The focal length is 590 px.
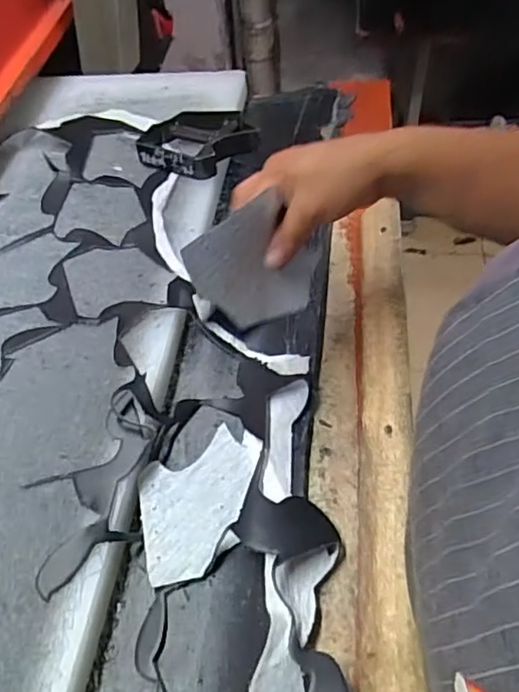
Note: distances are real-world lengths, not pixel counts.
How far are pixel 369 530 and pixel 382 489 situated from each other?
1.27 inches

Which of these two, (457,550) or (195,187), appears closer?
(457,550)

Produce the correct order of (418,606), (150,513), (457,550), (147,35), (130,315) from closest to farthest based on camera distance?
(457,550), (418,606), (150,513), (130,315), (147,35)

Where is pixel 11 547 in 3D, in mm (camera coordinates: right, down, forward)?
(-195, 158, 459)

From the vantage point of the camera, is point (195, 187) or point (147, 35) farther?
point (147, 35)

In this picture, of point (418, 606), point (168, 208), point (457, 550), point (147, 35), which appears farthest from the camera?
point (147, 35)

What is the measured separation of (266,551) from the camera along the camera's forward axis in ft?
1.431

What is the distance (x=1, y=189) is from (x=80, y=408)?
0.374m

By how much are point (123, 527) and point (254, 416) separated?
149 mm

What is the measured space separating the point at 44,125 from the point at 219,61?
1425 millimetres

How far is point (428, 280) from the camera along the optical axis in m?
2.042

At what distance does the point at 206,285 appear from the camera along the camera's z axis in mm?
425

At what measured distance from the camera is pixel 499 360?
25.4 cm

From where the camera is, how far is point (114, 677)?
0.431 meters

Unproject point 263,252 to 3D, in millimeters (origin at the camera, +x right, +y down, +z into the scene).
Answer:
(3, -73, 449)

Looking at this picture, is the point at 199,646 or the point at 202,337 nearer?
the point at 199,646

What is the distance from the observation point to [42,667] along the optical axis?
0.406 meters

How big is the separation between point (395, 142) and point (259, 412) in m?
0.257

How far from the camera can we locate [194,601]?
0.458 metres

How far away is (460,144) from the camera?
426 mm

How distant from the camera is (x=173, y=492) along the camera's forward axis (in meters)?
0.506

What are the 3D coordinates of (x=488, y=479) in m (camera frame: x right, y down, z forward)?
(0.092, 0.054, 0.242)

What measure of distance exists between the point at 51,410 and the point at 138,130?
0.444m
